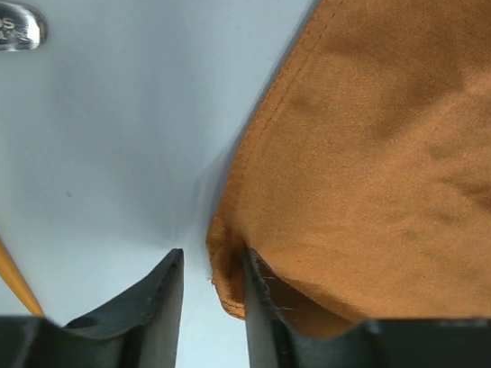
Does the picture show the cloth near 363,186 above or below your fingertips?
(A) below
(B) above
B
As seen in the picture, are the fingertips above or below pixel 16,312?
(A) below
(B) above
B
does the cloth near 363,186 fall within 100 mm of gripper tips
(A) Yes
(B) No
A
